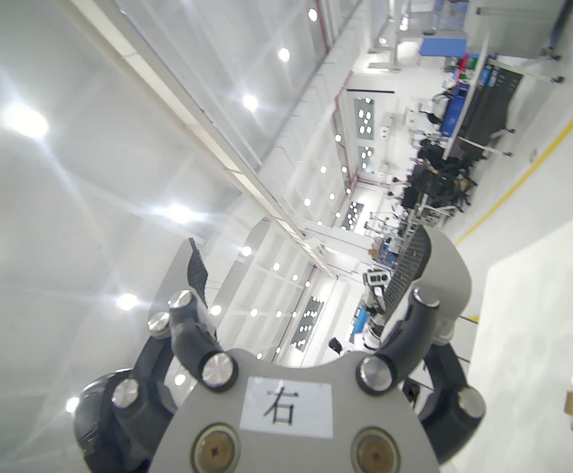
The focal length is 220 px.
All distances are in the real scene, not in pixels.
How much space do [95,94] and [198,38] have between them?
1878 mm

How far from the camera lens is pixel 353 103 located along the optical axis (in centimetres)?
681.4

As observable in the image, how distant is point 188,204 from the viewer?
3.922 metres

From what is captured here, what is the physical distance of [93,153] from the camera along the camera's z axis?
2.657m

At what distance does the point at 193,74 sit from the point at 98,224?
2800 mm

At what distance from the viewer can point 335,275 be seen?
7.429m

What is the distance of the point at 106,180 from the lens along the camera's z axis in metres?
2.854

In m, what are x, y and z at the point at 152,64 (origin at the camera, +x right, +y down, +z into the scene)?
(-1.782, -2.033, 2.535)

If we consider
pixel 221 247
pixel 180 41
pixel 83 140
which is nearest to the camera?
pixel 83 140

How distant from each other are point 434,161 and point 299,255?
4475 mm

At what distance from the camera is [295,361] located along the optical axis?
6.661 meters

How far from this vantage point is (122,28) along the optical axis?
2193mm

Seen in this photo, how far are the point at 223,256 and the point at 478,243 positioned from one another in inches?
171.53

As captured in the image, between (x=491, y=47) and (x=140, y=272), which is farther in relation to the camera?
(x=140, y=272)

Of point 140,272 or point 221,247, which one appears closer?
point 140,272

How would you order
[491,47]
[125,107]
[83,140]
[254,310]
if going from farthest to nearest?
[254,310], [125,107], [83,140], [491,47]

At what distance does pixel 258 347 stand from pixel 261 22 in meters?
8.032

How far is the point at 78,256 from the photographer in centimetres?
278.7

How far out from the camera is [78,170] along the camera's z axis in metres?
2.578

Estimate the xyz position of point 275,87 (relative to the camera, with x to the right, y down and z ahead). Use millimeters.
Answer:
(-384, -3145, 4821)

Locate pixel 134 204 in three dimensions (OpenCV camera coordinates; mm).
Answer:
(-2479, -314, 3225)

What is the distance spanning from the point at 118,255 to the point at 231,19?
449.1 centimetres
